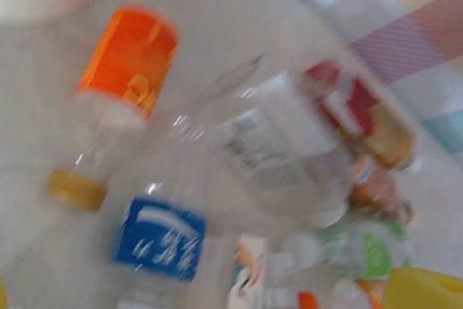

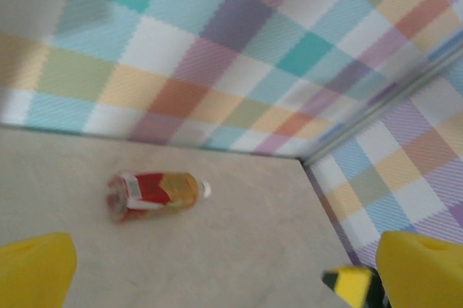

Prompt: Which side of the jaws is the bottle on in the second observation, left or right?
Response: left

